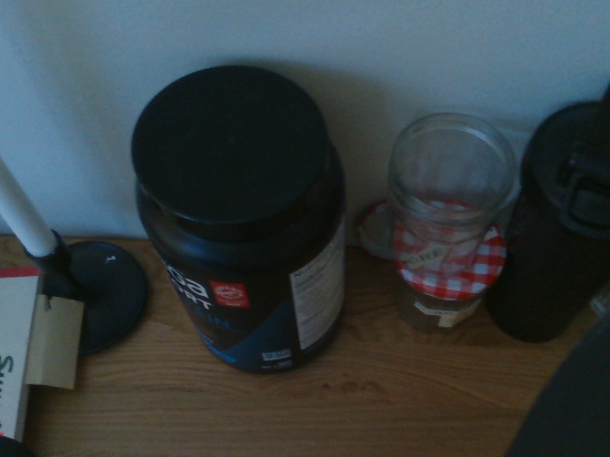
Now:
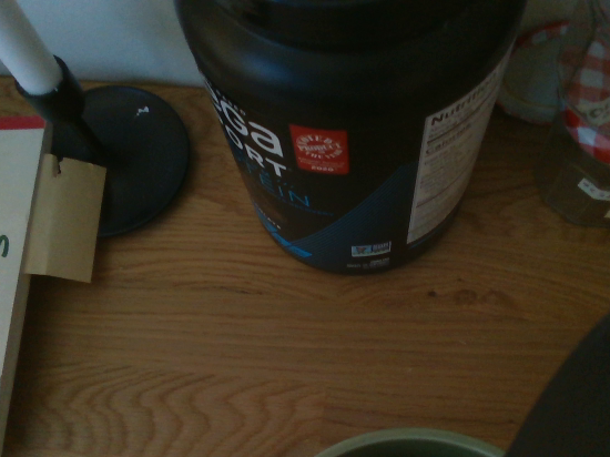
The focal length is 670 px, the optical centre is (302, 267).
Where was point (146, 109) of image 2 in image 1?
[113, 257]
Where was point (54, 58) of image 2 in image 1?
[51, 230]
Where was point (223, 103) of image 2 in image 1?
[169, 267]
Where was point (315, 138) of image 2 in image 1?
[225, 287]
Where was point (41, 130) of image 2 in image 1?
[36, 277]
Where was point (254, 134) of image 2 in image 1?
[189, 285]
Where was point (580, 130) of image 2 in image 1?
[403, 271]
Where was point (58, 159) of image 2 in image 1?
[48, 297]
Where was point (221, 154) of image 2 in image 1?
[171, 289]
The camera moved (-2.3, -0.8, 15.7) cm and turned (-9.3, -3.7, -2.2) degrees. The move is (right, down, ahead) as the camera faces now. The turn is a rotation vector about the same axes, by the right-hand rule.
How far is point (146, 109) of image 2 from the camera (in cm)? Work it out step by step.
Match in image 1: (113, 257)
Lens distortion: small
With the camera's turn undone = (113, 257) rotated by (9.3, 3.7, 2.2) degrees = (159, 142)
Parallax in y = 142 − 109 = 33 px
Pixels from centre = 142 − 267 = -125 px
Depth = (focal length × move down − pixels from centre × move ahead) / parallax = (670 × (-0.8) − (-125) × 15.7) / 33 = (-536 − (-1962.5)) / 33 = 1426.5 / 33 = 43.2 cm
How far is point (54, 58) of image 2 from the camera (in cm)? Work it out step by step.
Match in image 1: (51, 230)
Lens distortion: small
With the camera's turn undone = (51, 230) rotated by (9.3, 3.7, 2.2) degrees = (98, 112)
Parallax in y = 112 − 58 = 54 px
Pixels from centre = 112 − 267 = -155 px
Depth = (focal length × move down − pixels from centre × move ahead) / parallax = (670 × (-0.8) − (-155) × 15.7) / 54 = (-536 − (-2433.5)) / 54 = 1897.5 / 54 = 35.1 cm
